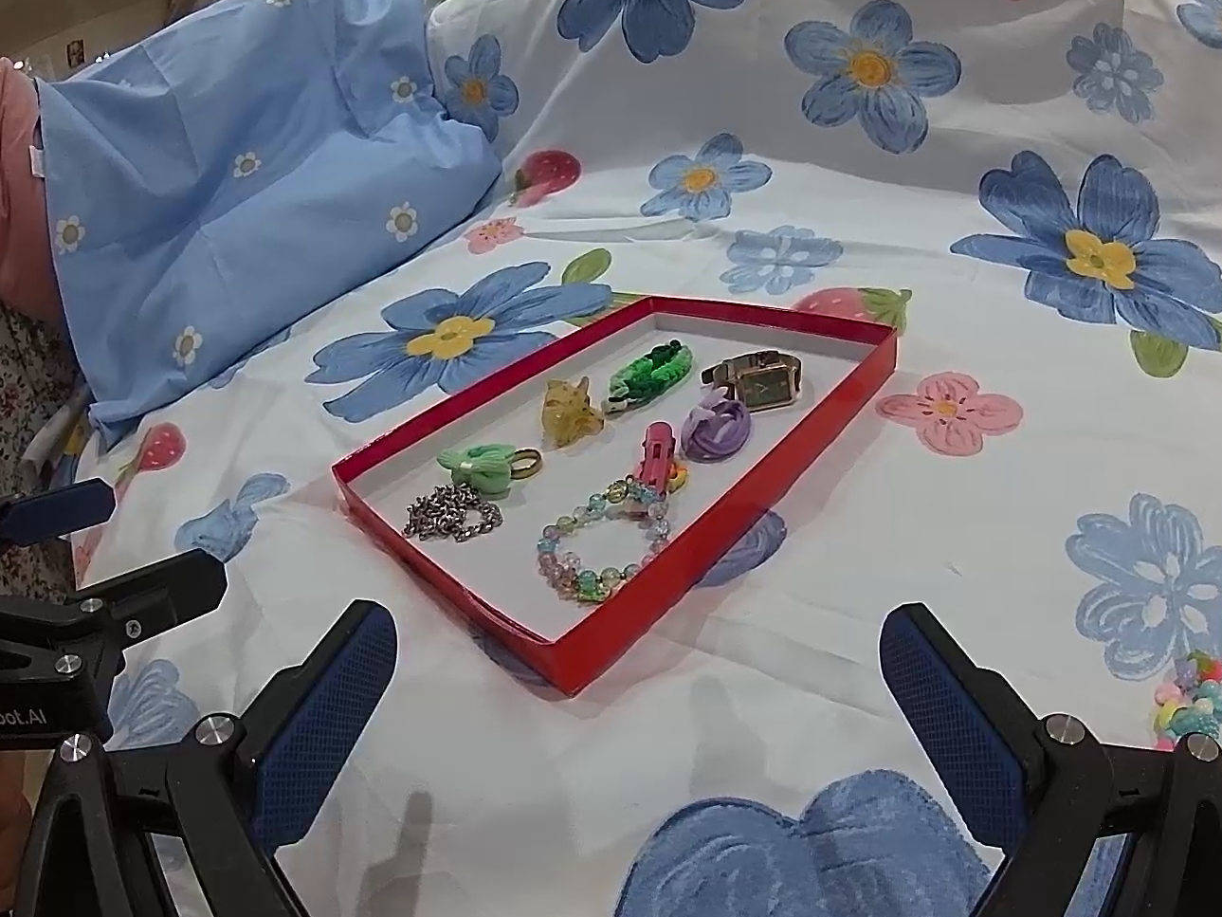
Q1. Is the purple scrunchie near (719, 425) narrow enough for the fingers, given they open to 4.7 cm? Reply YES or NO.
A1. YES

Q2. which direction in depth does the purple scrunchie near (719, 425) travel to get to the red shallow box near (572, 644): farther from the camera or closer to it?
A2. Closer

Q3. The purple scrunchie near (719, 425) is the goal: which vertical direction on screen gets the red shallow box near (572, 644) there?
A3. Up

